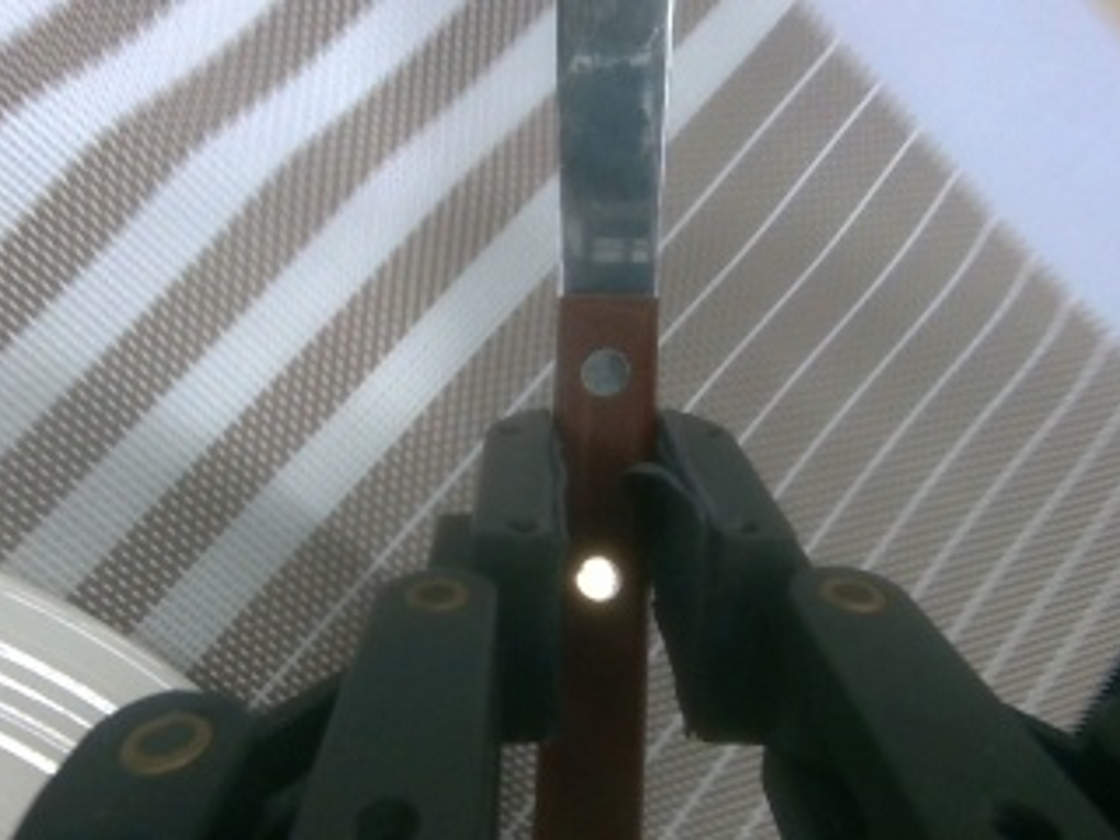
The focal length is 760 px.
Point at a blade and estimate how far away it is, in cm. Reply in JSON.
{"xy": [593, 243], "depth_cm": 8.9}
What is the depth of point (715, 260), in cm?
15.8
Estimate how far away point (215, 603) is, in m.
0.134
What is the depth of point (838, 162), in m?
0.165
